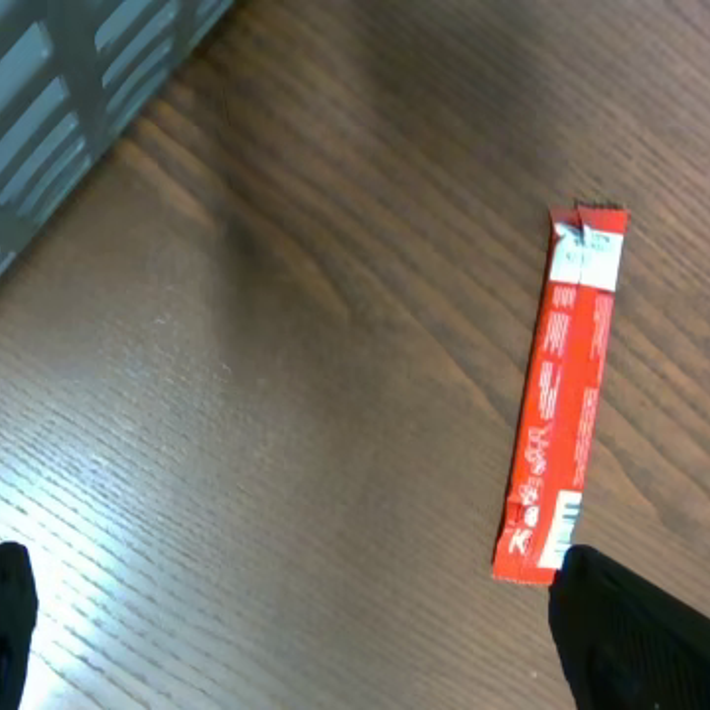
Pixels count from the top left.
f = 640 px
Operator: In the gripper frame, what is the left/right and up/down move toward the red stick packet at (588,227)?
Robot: For the TCP to aim directly at the red stick packet, the required in-plane correction is 12.4 centimeters right and 0.4 centimeters up.
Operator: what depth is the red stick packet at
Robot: The camera's distance to the red stick packet comes out to 26.2 centimeters.
